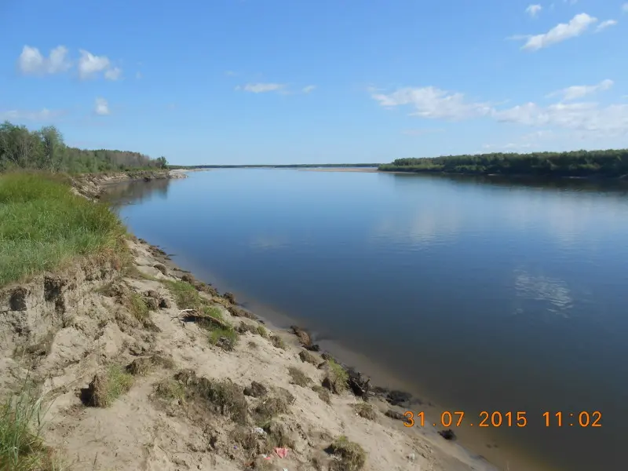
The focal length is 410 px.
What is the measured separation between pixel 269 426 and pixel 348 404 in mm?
2186

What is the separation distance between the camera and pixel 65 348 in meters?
5.61

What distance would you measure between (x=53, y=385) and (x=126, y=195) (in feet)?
197

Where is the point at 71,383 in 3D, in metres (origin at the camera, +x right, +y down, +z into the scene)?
(-3.08, 1.87, 5.20)

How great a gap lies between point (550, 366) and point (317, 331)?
580cm

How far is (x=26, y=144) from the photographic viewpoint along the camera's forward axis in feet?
178

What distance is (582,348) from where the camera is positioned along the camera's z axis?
10477 mm

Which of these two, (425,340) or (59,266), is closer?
(59,266)

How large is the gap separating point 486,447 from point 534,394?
2242mm

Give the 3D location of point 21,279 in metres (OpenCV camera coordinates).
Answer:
(-3.85, 0.57, 5.41)

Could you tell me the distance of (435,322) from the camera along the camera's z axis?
39.5 ft

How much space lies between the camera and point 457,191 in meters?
56.3

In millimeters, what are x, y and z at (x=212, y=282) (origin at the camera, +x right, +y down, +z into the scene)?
(-3948, 1845, 15945)

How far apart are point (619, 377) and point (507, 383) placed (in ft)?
8.52

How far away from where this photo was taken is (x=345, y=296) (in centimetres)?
1425

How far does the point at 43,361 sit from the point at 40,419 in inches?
43.4

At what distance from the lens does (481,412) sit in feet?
26.6

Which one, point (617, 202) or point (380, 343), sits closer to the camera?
point (380, 343)

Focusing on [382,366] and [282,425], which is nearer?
[282,425]

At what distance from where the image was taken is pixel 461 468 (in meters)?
6.38

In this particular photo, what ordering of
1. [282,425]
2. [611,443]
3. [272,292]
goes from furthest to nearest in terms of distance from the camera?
[272,292] → [611,443] → [282,425]

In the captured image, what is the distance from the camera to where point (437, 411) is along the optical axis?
810cm

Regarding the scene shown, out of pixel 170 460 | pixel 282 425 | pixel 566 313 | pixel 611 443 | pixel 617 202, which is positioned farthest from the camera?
pixel 617 202
